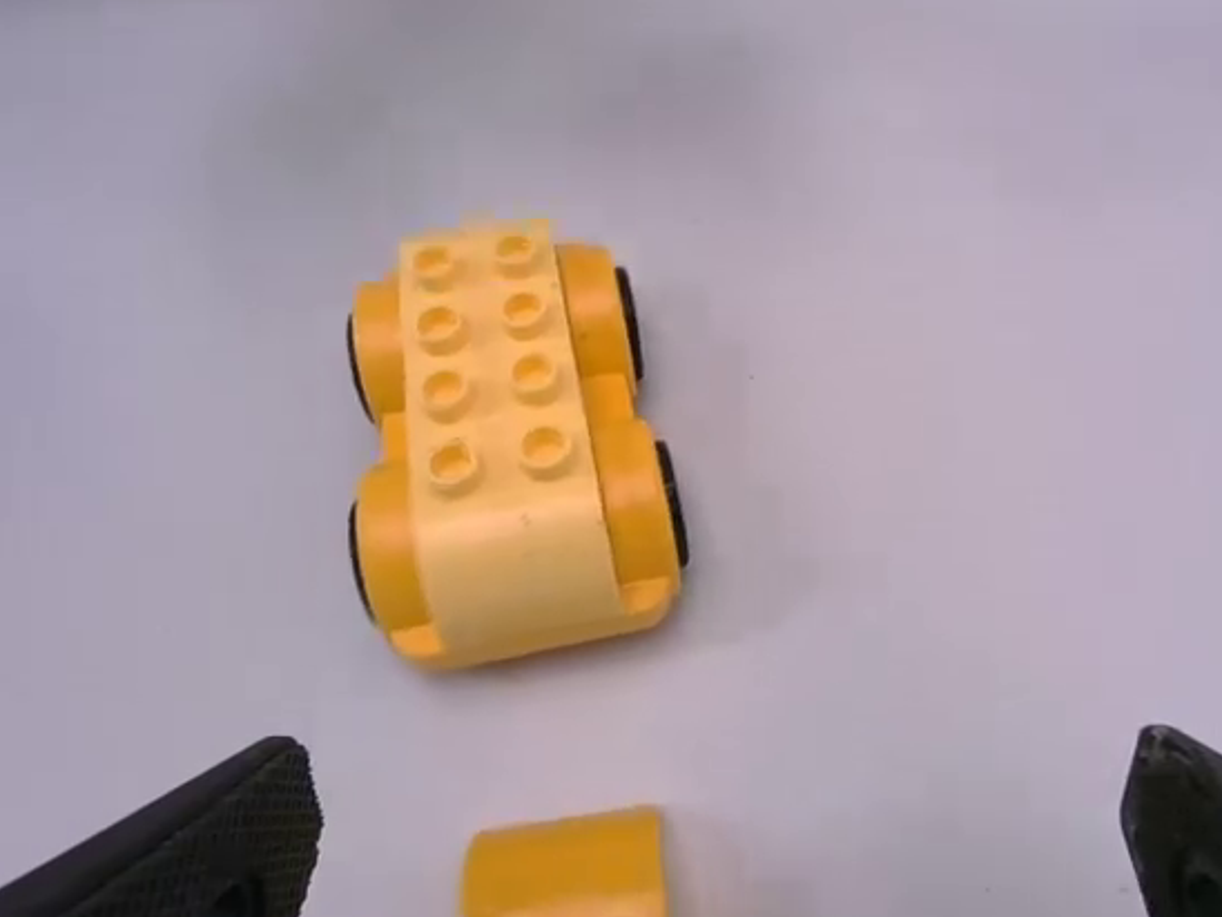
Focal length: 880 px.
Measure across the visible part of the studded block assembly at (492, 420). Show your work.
True size ≈ 8.6 cm
Endpoints: (453, 234), (540, 648)
Size in pixels = √((540 − 453)² + (648 − 234)²) = 423 px
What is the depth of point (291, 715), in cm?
16.7
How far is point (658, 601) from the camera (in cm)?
16.1
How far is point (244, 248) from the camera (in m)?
0.230
